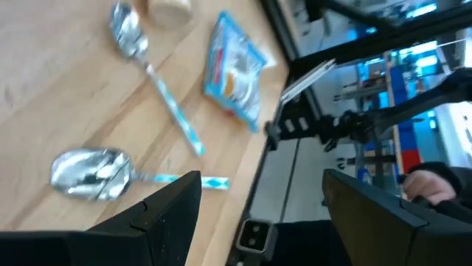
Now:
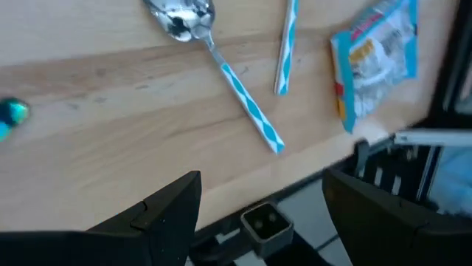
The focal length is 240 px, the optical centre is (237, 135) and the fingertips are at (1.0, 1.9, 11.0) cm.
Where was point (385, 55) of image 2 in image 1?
[244, 74]
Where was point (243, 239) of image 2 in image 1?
[251, 262]
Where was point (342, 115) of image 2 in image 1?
[244, 125]
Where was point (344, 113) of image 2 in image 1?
[245, 123]
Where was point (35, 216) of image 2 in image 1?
out of view
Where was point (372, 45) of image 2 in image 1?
[232, 75]
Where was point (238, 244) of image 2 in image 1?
out of view
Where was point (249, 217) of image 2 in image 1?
[243, 241]
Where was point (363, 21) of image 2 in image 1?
[215, 64]
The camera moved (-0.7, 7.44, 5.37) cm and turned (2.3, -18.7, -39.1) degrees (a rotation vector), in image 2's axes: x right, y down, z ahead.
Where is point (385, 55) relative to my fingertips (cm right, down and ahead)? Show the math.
Match in image 1: (244, 74)
Lens distortion: small
With the camera's turn undone = (244, 74) rotated by (-2.3, 18.7, 39.1) degrees = (358, 125)
Parallax in y = 125 - 55 = 70 px
Pixels from centre = 125 - 135 = -10 px
Depth = (focal length * move down - pixels from centre * move ahead) / parallax = (240 * 7.44 - (-10) * 5.37) / 70 = (1785.6 - (-53.7)) / 70 = 1839.3 / 70 = 26.3 cm
Right of the camera: about 16.4 cm
Down from the camera: about -8.9 cm
Offset = (right, down, depth) - fingertips = (16.4, -8.9, 26.3) - (1.0, 1.9, 11.0) = (15.4, -10.8, 15.3) cm
Would closing now pinch that exact spot? no
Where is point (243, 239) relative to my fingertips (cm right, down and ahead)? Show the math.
Match in image 1: (251, 262)
Lens distortion: small
With the camera's turn undone = (251, 262) rotated by (-2.3, 18.7, 39.1) degrees = (236, 281)
Parallax in y = 281 - 239 = 42 px
Pixels from centre = 281 - 135 = 146 px
Depth = (focal length * move down - pixels from centre * move ahead) / parallax = (240 * 7.44 - 146 * 5.37) / 42 = (1785.6 - 784.02) / 42 = 1001.58 / 42 = 23.8 cm
Right of the camera = (x - centre x) * depth / focal length = (243 - 237) * 23.8 / 240 = 0.6 cm
Down from the camera = (y - centre y) * depth / focal length = (239 - 135) * 23.8 / 240 = 10.3 cm
Offset = (right, down, depth) - fingertips = (0.6, 10.3, 23.8) - (1.0, 1.9, 11.0) = (-0.4, 8.4, 12.8) cm
Would closing now pinch that exact spot? no
